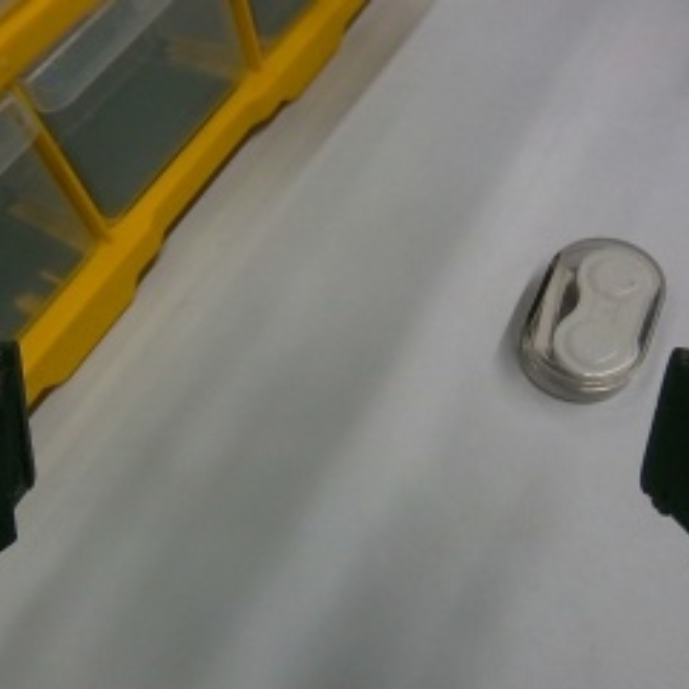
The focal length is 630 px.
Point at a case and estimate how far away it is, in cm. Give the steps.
Location: (592, 317)
Edge pixels: (533, 302), (651, 337)
Apparent size = √((651 - 533)² + (337 - 302)²) = 123 px
Real size ≈ 4.1 cm
Distance from the camera = focal length × real size / apparent size = 630 × 4.1 / 123 = 21.0 cm
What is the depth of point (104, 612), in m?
0.217
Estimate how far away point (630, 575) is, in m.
0.193
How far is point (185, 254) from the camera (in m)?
0.296
